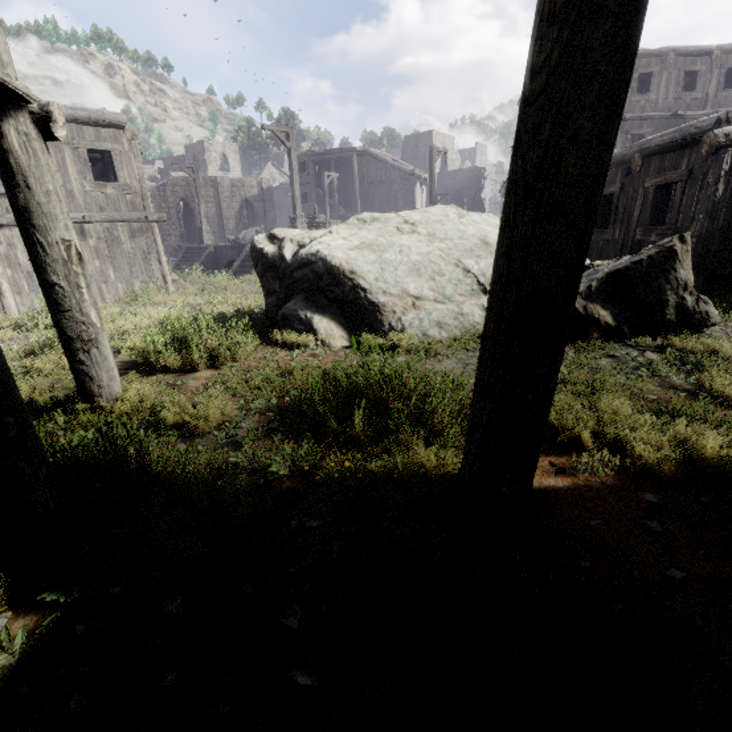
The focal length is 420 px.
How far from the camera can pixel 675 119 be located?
23.1 metres

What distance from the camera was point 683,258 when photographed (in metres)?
6.30

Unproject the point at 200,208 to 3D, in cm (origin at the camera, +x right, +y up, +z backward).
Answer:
(-1023, 961, -2593)

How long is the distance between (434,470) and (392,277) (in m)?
4.83

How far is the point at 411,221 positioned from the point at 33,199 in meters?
6.72

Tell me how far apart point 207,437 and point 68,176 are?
42.5 feet

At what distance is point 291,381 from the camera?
5.10 meters

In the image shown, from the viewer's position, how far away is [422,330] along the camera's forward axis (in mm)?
7030

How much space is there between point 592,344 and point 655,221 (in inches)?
262

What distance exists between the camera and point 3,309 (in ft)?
38.8

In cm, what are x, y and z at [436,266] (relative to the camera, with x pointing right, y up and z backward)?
(123, 176, -771)

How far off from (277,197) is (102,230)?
50.4 meters

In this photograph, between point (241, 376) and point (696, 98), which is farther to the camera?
point (696, 98)

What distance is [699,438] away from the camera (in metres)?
3.30

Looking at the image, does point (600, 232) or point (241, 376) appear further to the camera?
point (600, 232)

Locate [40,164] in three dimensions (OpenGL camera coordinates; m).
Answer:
(-2.93, 1.80, -3.75)

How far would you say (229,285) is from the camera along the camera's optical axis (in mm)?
16423

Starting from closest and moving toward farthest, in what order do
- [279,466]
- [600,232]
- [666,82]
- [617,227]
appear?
[279,466] → [617,227] → [600,232] → [666,82]

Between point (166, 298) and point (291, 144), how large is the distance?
968 centimetres

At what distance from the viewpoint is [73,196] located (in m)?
12.7

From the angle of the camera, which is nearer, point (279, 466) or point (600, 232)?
point (279, 466)

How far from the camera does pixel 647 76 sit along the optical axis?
22707mm

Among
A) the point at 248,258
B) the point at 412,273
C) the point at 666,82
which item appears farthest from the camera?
the point at 666,82
